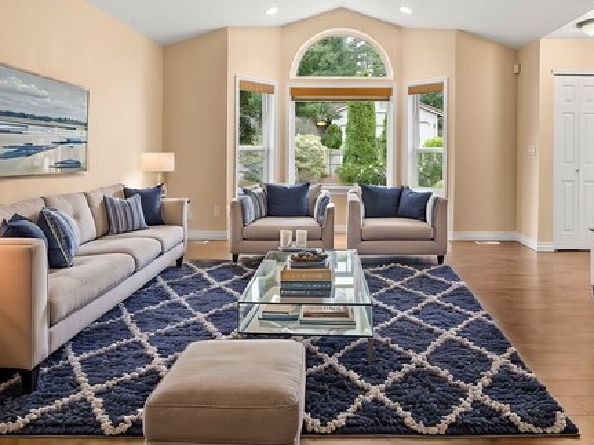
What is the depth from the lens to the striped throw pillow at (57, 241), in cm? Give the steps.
Edge pixels: (46, 207), (65, 268)
Actual size across the line of sight ≈ 41.0 cm
Size in the image = √((65 - 46)² + (268 - 207)²) = 64 px
Focal length ≈ 500 px
Distance = focal length · actual size / size in the image = 500 · 41.0 / 64 = 320.3 cm
